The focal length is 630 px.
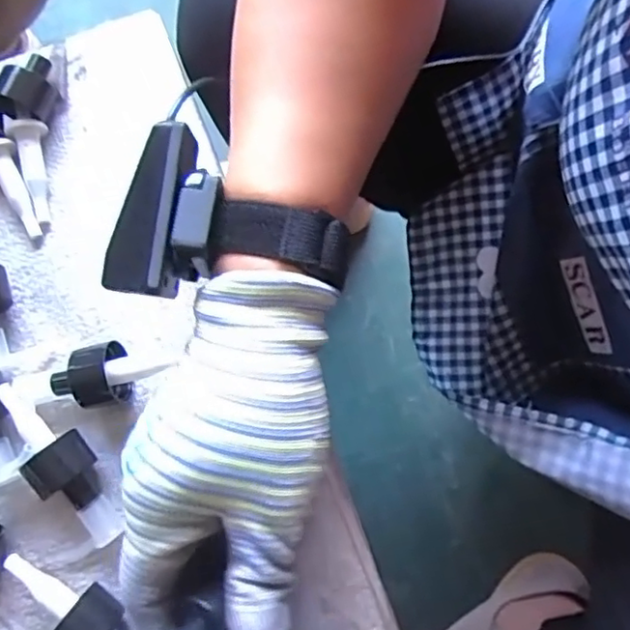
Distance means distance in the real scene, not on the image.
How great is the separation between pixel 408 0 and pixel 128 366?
0.206 metres

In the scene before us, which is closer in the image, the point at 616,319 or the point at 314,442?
the point at 314,442

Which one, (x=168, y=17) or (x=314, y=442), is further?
(x=168, y=17)

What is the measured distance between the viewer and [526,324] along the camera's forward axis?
39.1 cm

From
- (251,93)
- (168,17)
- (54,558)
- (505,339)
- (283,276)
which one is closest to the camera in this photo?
(283,276)

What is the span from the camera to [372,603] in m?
0.300

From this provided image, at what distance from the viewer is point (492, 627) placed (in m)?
0.604

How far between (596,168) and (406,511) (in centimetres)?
53.2

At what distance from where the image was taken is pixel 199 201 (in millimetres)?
243

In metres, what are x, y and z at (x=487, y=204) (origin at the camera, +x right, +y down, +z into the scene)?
(0.106, -0.068, 0.390)

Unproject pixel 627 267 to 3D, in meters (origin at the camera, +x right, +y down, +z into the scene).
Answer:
(0.109, -0.017, 0.226)

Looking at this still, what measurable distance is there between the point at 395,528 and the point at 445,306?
0.363 m

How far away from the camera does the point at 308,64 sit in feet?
0.813

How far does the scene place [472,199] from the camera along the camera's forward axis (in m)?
0.393

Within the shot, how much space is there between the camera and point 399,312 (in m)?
0.743

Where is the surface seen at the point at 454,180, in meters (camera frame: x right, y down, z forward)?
(0.088, -0.085, 0.400)

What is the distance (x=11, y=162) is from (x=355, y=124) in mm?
198

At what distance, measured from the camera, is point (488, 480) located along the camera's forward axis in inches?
27.58

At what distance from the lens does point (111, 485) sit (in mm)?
307

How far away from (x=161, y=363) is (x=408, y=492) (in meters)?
0.459

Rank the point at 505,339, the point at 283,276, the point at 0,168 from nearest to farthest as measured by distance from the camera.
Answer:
the point at 283,276 < the point at 0,168 < the point at 505,339

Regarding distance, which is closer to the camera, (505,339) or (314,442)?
(314,442)

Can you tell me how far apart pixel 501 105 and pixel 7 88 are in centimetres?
27.7
